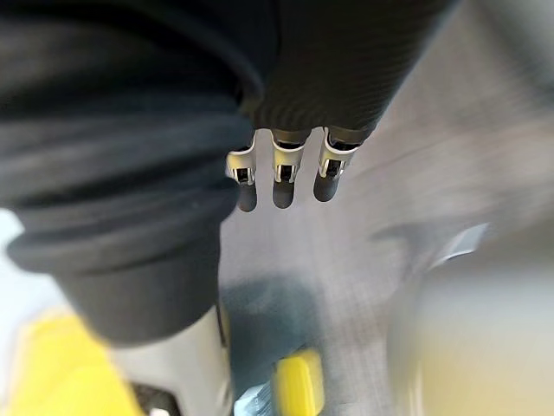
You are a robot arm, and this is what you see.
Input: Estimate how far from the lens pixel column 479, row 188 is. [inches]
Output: 19.6 in
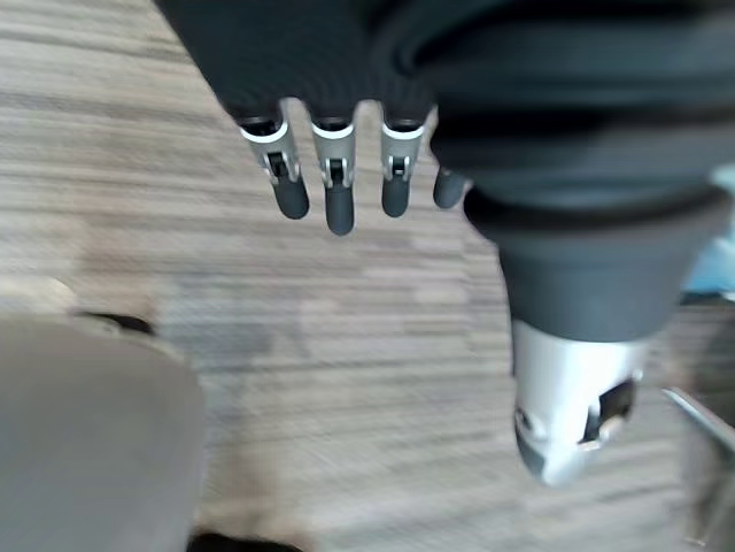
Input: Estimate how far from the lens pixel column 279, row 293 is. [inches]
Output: 22.3 in
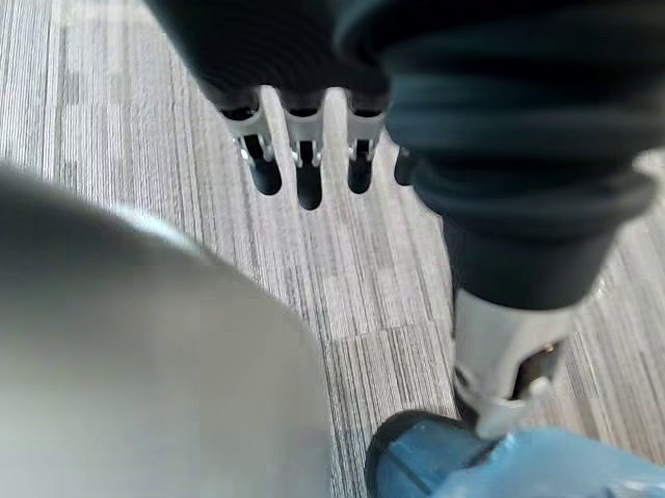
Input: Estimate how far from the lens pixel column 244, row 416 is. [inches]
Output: 6.9 in
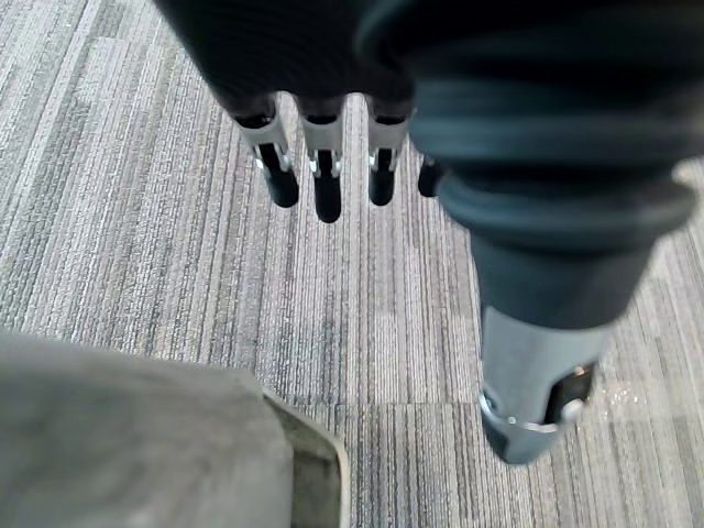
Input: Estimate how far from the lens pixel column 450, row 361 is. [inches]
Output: 16.3 in
